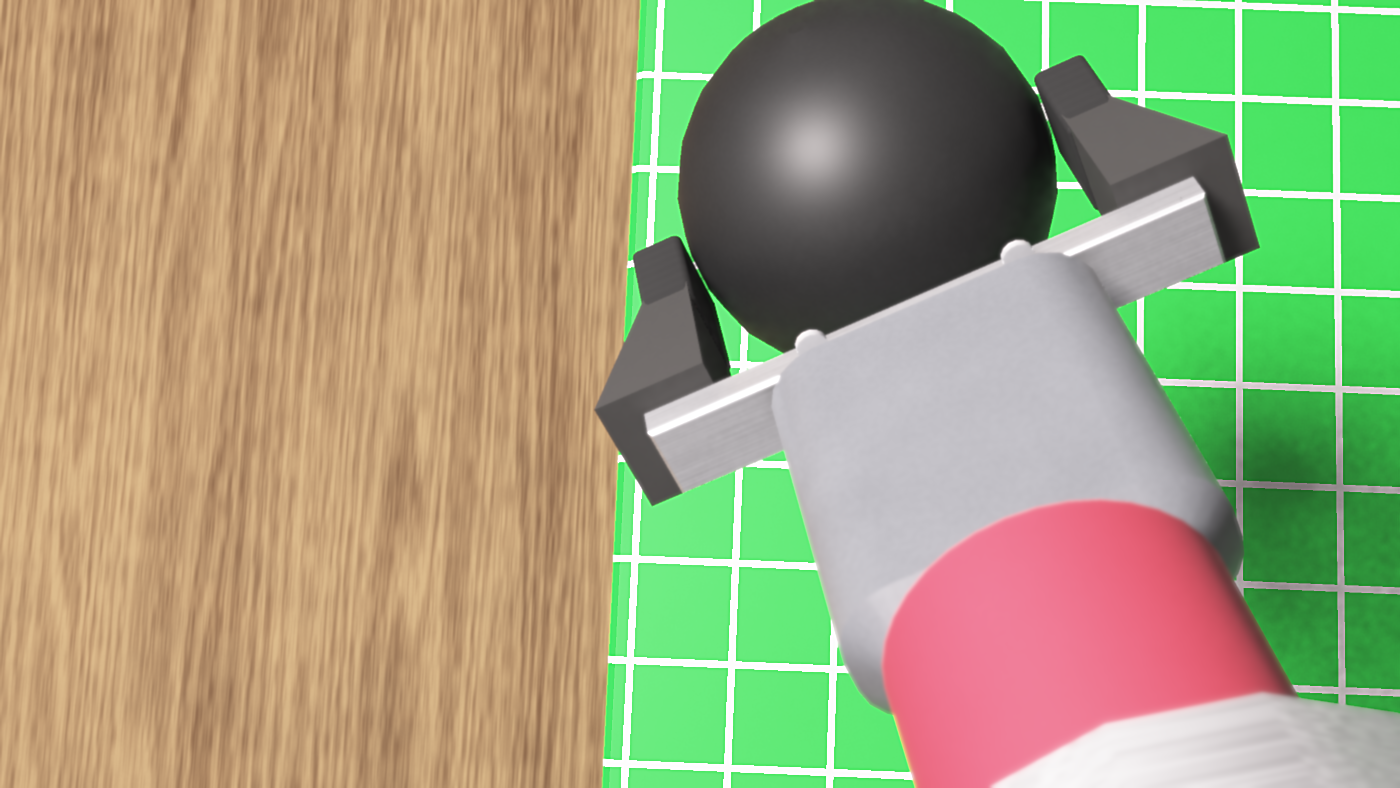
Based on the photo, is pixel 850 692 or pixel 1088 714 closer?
pixel 1088 714

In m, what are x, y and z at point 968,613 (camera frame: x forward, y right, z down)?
(0.215, 0.031, 0.025)

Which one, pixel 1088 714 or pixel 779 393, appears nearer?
pixel 1088 714

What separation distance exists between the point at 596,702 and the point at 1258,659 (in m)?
1.073

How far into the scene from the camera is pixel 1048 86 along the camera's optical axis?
315mm

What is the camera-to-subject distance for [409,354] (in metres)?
1.292

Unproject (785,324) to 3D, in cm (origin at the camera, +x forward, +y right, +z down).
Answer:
(31.6, 1.5, -1.2)

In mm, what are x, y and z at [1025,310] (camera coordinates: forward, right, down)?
(266, 47, -12)

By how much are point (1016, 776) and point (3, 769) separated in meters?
1.199

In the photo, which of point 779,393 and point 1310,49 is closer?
point 779,393

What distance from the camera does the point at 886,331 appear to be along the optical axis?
27.6 centimetres

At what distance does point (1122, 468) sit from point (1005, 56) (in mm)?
107

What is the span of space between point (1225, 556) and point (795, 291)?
3.80 inches

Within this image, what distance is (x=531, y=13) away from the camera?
1.329m

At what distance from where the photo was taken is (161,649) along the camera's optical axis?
1261 mm

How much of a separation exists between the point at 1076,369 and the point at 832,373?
38 millimetres

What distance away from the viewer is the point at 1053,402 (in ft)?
0.816

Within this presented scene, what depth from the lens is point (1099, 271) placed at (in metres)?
0.284

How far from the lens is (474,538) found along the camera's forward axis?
1.272 meters

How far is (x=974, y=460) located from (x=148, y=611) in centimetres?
110.7

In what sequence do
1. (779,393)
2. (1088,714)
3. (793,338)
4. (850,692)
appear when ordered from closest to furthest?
(1088,714) < (779,393) < (793,338) < (850,692)

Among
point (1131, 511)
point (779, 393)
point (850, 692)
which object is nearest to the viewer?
point (1131, 511)

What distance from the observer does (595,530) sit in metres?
1.273
